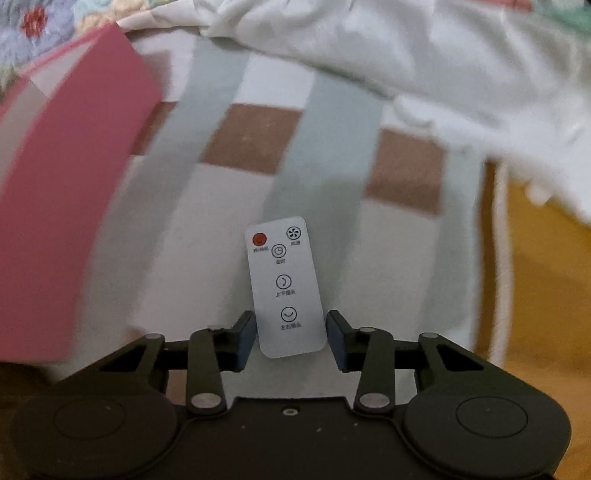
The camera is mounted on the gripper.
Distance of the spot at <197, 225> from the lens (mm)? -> ~197 millimeters
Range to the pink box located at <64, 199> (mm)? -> ~163 millimeters
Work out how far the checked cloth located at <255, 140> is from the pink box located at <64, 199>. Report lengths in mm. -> ~159 millimeters
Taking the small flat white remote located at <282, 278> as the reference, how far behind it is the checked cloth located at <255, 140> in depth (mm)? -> ~40 millimeters
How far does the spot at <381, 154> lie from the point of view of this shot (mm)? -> ~198 millimeters
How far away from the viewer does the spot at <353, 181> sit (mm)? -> ~194 millimeters
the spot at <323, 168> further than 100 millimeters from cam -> Yes
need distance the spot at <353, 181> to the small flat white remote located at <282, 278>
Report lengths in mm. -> ~83 millimeters
